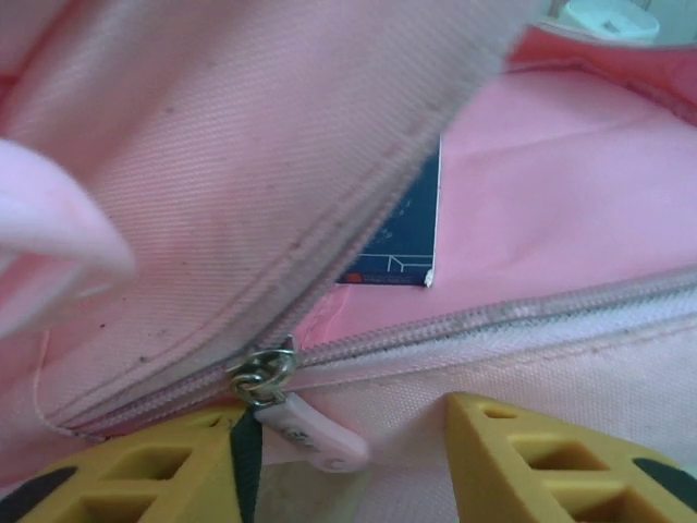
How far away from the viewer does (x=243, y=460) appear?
3.26 inches

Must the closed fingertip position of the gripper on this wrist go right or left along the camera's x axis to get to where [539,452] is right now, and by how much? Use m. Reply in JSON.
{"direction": "right", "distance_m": 0.033}

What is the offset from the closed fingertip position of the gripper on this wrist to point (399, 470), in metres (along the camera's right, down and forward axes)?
(0.013, 0.020, 0.015)

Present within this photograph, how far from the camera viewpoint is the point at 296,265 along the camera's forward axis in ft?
0.242

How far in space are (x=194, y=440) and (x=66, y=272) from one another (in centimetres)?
3.6

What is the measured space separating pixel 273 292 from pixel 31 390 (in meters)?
0.059

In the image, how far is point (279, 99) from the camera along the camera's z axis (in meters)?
0.065

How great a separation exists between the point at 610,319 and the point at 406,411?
0.047 metres

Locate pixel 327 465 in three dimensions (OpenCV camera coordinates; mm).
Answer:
(-4, 49, 101)

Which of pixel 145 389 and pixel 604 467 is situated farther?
pixel 145 389

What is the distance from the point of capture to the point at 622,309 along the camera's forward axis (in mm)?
88

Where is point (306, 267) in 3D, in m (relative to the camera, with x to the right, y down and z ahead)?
(-0.007, 0.002, 0.074)

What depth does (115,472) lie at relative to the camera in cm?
6.5

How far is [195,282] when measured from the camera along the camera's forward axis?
78mm

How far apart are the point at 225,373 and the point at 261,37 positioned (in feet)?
0.199

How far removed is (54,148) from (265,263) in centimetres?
4.9

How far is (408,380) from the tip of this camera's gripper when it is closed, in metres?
0.016

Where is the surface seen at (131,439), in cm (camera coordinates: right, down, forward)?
(-3.7, 3.1, 7.3)

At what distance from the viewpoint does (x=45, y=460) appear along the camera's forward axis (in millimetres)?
97

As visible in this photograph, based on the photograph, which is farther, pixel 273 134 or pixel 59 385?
pixel 59 385

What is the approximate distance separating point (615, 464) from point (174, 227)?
8.0 cm

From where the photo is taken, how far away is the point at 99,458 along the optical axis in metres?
0.067

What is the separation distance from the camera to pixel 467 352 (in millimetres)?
85
